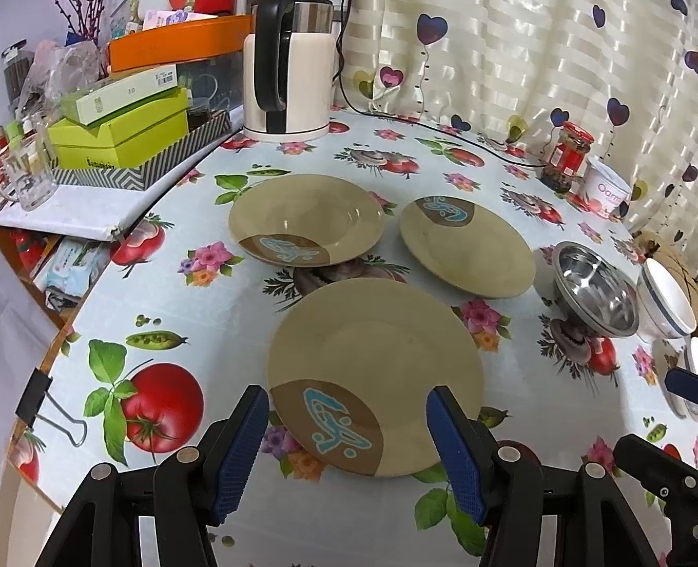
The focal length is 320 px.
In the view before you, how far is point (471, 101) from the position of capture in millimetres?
526

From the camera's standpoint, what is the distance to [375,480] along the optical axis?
6.39 inches

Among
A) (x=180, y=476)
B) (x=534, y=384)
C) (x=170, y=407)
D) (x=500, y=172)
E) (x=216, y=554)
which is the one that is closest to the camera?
(x=180, y=476)

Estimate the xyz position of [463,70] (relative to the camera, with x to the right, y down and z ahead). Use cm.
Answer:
(21.4, -40.7, 46.7)

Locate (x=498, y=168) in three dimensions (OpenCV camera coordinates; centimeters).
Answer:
(26.6, -21.0, 49.5)

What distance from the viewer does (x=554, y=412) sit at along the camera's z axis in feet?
0.655

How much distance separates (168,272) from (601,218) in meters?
0.703

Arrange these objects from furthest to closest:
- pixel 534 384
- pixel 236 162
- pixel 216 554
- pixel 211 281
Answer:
pixel 236 162 → pixel 211 281 → pixel 534 384 → pixel 216 554

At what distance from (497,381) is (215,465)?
0.697 feet

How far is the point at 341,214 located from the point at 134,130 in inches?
12.39

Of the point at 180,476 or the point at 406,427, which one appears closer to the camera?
the point at 180,476

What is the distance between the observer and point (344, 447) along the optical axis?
0.166 meters

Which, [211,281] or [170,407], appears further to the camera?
[211,281]

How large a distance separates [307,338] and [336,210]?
0.495ft

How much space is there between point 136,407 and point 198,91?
55.3 cm

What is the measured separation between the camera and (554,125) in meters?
0.489

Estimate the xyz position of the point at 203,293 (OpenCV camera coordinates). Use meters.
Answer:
(-0.120, 0.007, 0.242)

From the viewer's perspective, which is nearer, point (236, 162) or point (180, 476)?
point (180, 476)

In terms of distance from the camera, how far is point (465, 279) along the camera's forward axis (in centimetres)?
27.1

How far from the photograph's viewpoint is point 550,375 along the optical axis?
0.222 meters

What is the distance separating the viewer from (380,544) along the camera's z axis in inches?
5.31

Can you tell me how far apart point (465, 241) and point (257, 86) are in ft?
1.009

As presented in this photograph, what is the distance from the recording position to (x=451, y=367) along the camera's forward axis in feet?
0.695
